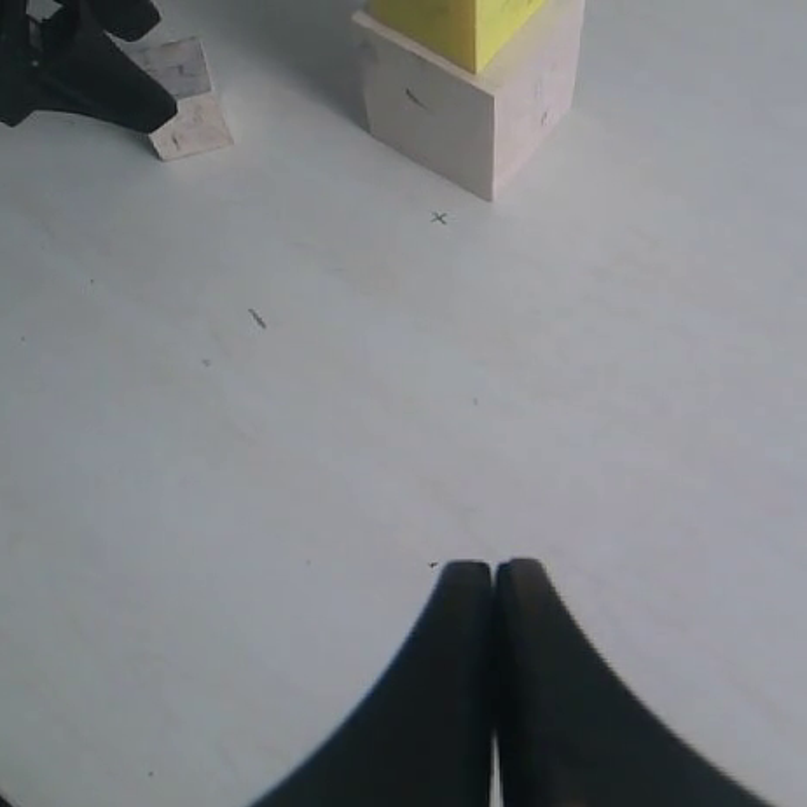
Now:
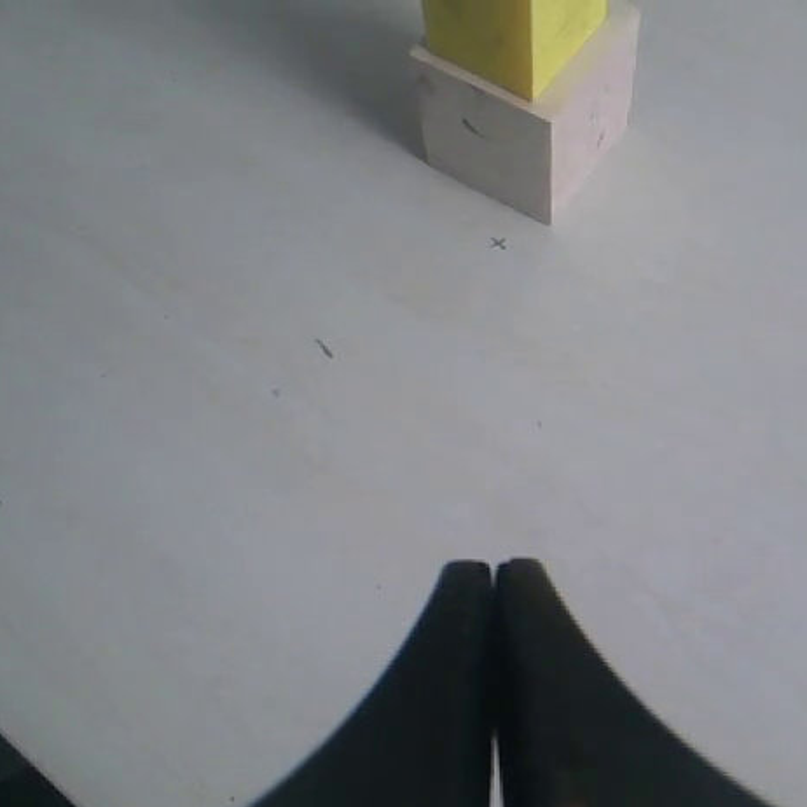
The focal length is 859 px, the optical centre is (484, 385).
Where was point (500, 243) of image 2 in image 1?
[441, 218]
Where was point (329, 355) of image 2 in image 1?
[262, 326]
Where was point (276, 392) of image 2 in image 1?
[206, 362]
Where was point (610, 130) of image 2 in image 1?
[555, 108]
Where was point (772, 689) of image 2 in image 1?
[694, 667]
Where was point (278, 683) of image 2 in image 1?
[199, 659]
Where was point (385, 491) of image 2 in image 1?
[315, 466]
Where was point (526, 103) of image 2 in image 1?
[470, 76]
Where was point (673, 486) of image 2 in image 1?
[605, 467]
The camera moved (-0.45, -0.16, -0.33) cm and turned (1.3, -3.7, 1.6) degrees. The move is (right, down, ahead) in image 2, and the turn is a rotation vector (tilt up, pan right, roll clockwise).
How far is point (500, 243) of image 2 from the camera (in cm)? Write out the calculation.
Same point in image 1: (441, 218)
Lens distortion: small
With the camera's turn undone = (441, 218) rotated by (-1.3, 3.7, -1.6) degrees = (492, 239)
Parallax in x = 492 - 500 = -8 px, too small to triangulate
Depth ≈ 45.5 cm
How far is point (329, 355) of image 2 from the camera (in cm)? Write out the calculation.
Same point in image 1: (262, 326)
Lens distortion: small
With the camera's turn undone = (262, 326) rotated by (-1.3, 3.7, -1.6) degrees = (319, 352)
Parallax in x = 319 - 329 = -10 px
Pixels from centre = 319 - 484 = -165 px
Depth = (focal length · move right - pixels from centre · move ahead) / parallax = (859 · (-0.45) - (-165) · (-0.33)) / (-10) = (-386.55 - 54.45) / (-10) = -441 / (-10) = 44.1 cm
